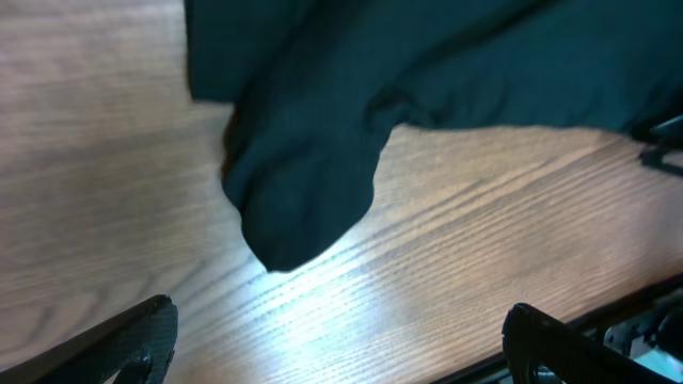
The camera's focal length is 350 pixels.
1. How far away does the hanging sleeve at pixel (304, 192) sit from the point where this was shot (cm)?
24.1 centimetres
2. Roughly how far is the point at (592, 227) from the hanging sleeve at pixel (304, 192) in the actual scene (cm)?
30.9 centimetres
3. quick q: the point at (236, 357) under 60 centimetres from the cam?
yes
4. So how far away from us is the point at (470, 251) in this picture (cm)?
31.2 centimetres
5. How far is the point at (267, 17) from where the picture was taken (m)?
0.203 metres
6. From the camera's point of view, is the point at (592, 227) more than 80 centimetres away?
no
